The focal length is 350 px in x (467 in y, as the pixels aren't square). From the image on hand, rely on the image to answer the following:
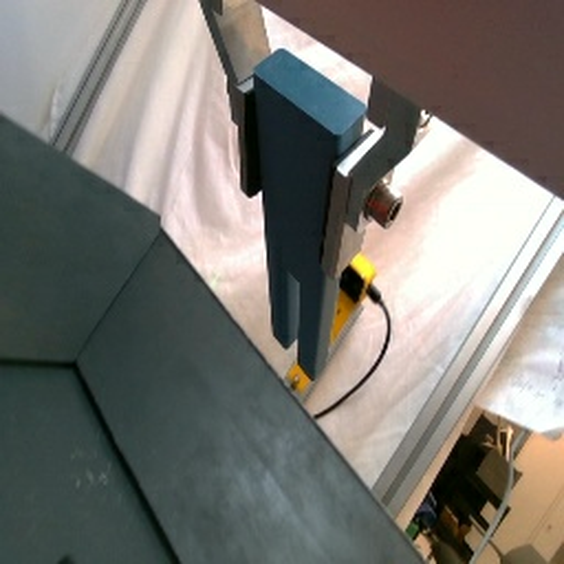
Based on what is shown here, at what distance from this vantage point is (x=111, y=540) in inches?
12.86

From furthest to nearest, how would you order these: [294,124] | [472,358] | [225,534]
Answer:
[472,358] > [225,534] > [294,124]

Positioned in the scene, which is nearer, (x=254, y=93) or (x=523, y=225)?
(x=254, y=93)

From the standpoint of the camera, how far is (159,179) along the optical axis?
29.39 inches

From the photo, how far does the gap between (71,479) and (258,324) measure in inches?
12.76

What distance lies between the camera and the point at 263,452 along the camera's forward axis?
1.393 ft

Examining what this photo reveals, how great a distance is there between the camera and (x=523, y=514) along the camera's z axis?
313.1cm

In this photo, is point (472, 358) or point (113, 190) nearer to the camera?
point (472, 358)

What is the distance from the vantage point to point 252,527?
0.377 m

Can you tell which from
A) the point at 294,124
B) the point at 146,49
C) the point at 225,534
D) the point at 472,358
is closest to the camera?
the point at 294,124

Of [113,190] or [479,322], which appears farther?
[113,190]

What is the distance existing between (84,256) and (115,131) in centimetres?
43.6

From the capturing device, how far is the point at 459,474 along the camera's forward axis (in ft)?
11.589

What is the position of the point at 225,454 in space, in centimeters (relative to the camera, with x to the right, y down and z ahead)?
(-6.0, 15.5, 41.6)

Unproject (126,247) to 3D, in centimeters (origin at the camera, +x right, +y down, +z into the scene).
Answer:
(-23.3, -4.3, 53.9)

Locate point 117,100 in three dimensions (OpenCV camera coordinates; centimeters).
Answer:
(-38.1, -33.4, 82.8)

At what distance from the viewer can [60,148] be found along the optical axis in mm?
854

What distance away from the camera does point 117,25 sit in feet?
2.794

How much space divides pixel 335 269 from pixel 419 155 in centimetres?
50.6

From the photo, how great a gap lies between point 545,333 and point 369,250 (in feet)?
0.825

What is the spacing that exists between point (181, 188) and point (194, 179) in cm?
3.4

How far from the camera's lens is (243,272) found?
2.071ft

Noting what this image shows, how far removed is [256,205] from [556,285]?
0.471 meters
